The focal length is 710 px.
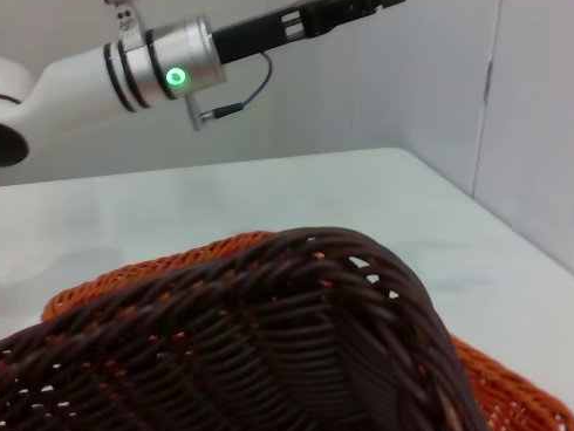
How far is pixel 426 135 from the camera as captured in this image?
0.94 metres

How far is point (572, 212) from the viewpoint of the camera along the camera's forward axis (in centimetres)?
67.6

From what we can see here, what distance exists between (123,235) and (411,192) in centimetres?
34.8

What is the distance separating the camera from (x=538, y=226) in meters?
0.73

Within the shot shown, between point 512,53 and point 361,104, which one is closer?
point 512,53

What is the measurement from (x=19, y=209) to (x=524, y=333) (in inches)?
22.96

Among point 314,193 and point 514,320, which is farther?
point 314,193

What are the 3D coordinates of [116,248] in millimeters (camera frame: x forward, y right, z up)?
(747, -179, -35)

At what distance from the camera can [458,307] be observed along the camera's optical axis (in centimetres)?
62.9

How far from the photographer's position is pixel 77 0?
1303 millimetres

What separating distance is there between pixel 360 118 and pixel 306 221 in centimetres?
40.0

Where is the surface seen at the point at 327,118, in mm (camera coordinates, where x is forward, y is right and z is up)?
(1295, 74, 177)

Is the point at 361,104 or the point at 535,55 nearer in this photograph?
the point at 535,55

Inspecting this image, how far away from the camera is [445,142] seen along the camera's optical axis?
894 millimetres

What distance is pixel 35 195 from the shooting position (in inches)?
35.03

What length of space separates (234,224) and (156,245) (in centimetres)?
9.5

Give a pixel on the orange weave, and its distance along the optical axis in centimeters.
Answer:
[521,412], 39.9 centimeters

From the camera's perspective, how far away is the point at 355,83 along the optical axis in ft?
3.76
